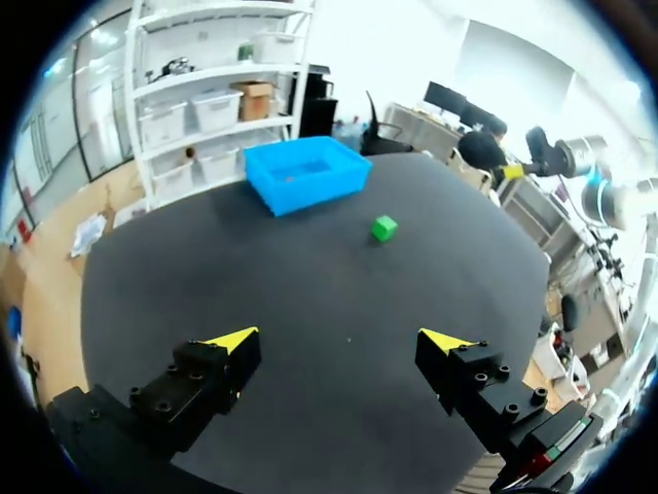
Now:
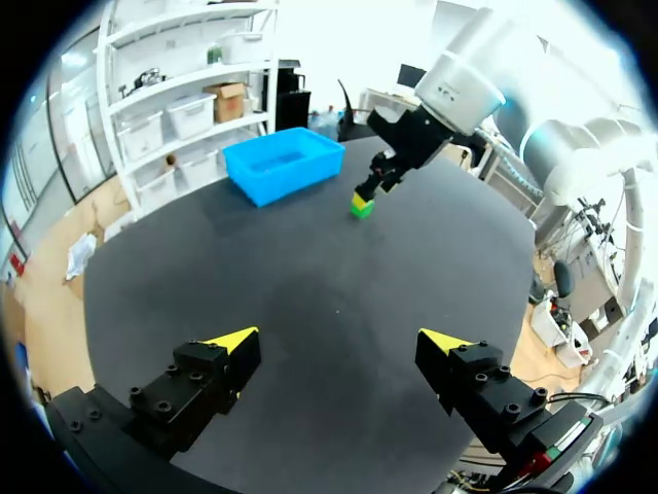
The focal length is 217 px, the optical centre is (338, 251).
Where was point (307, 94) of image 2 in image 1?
[334, 102]
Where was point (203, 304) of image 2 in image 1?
[207, 311]
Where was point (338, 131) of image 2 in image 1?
[361, 143]
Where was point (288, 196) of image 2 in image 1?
[307, 207]
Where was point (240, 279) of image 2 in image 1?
[248, 290]
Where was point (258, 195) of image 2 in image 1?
[276, 203]
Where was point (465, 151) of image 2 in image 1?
[485, 176]
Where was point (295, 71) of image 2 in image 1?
[324, 78]
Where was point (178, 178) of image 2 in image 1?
[195, 172]
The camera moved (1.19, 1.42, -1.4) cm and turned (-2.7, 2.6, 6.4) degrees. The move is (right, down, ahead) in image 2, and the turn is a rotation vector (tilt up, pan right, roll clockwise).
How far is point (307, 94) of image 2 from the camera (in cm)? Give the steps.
In image 1: (334, 102)
Lens distortion: too large to triangulate
Depth by eye ≈ 145.6 cm
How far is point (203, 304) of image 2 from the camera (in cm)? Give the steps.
In image 1: (207, 311)
Lens distortion: too large to triangulate
Depth by eye ≈ 25.0 cm
